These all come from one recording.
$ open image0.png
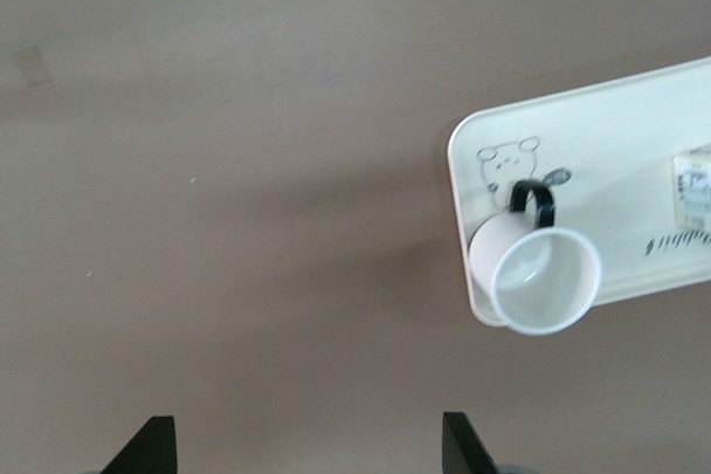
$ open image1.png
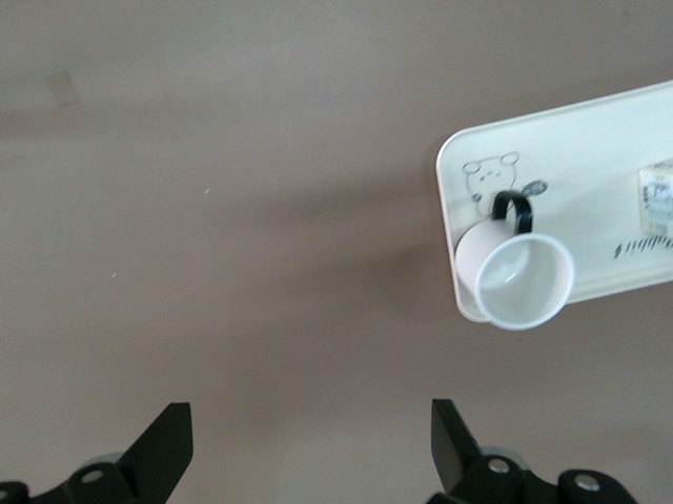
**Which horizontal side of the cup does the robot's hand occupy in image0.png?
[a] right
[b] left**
b

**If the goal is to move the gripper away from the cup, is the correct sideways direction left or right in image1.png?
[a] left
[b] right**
a

